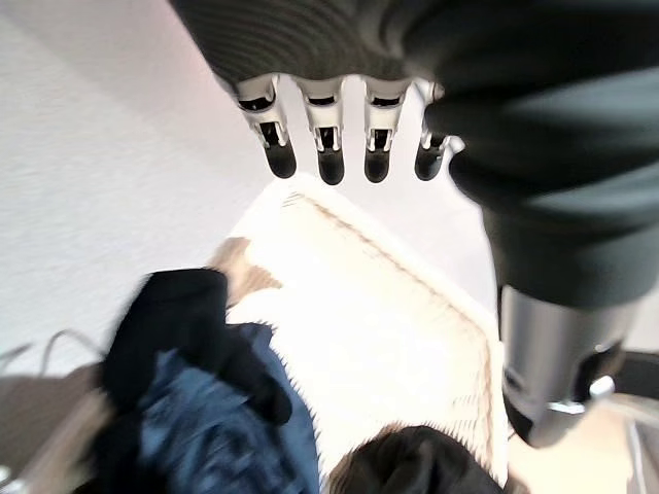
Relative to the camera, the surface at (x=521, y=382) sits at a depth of 11 cm.
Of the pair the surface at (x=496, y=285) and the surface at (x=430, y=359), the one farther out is the surface at (x=430, y=359).
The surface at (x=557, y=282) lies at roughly 7 cm from the camera.
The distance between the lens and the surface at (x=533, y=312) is 8 cm.
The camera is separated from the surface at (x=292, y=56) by 7 cm.
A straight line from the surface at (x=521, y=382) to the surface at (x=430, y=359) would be 30 cm long.
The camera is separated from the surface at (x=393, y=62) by 7 cm.
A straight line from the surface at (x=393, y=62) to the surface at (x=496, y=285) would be 6 cm long.
